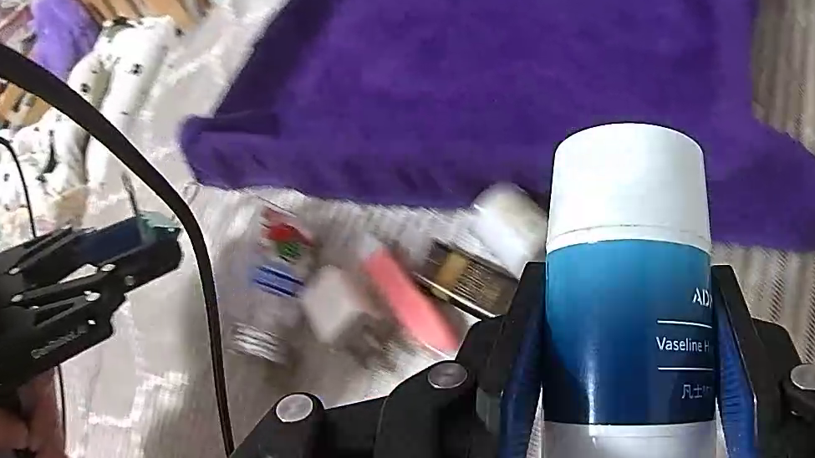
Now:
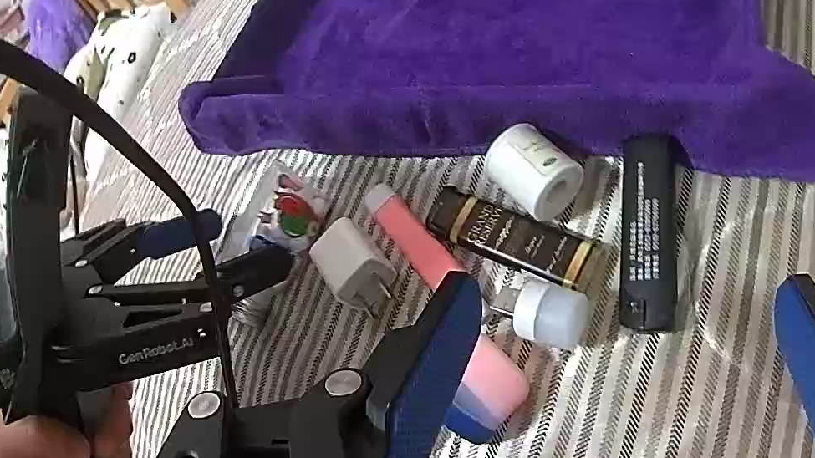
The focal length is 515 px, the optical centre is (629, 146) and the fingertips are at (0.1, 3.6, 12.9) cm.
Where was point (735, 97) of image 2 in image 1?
[720, 164]
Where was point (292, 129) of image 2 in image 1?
[285, 173]
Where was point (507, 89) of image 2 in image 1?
[496, 142]
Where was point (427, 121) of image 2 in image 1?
[417, 171]
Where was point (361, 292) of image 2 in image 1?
[350, 343]
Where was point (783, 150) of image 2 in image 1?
[767, 218]
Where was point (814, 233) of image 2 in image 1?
[795, 301]
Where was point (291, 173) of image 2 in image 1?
[285, 211]
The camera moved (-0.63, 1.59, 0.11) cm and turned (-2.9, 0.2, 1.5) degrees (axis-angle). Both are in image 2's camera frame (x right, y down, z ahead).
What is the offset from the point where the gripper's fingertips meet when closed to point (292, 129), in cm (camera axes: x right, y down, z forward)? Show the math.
Match in image 1: (285, 173)
Lens distortion: too large to triangulate
Depth by eye ~ 23.7 cm
Right of the camera ~ -18.4 cm
Down from the camera ~ -0.9 cm
Offset = (right, down, depth) - fingertips = (-18.4, -0.9, 23.7) - (0.1, 3.6, 12.9) = (-18.5, -4.5, 10.8) cm
Between the fingers? no
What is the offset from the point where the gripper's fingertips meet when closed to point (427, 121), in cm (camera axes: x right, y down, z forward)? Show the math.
Match in image 1: (417, 171)
Lens distortion: too large to triangulate
Depth by eye ~ 21.9 cm
Right of the camera ~ -9.1 cm
Down from the camera ~ -1.1 cm
Offset = (right, down, depth) - fingertips = (-9.1, -1.1, 21.9) - (0.1, 3.6, 12.9) = (-9.2, -4.7, 9.0) cm
Between the fingers? no
